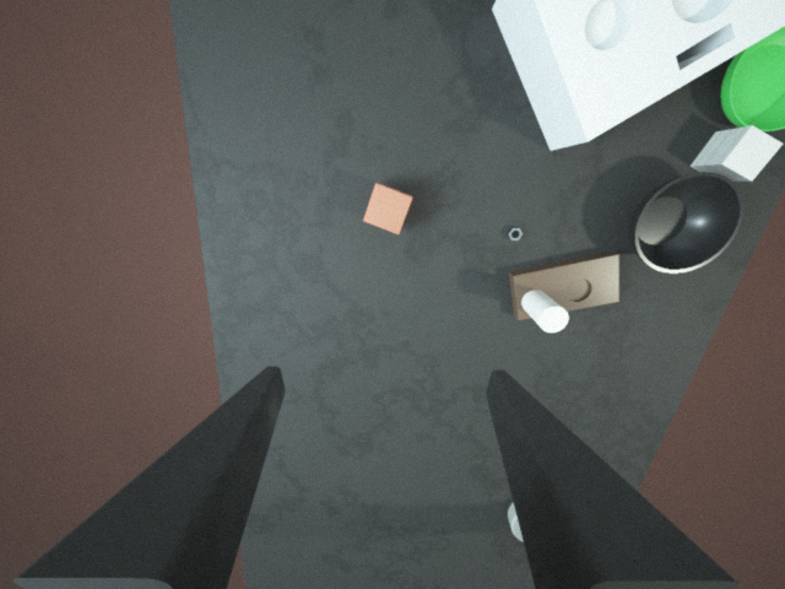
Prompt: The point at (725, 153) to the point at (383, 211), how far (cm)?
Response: 30.7

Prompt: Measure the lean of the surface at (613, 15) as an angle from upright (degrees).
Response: 90

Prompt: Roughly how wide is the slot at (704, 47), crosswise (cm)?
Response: 1.1

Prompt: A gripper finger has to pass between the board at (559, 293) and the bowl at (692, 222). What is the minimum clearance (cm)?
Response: 1.2

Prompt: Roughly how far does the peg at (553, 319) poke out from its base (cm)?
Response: 4.9

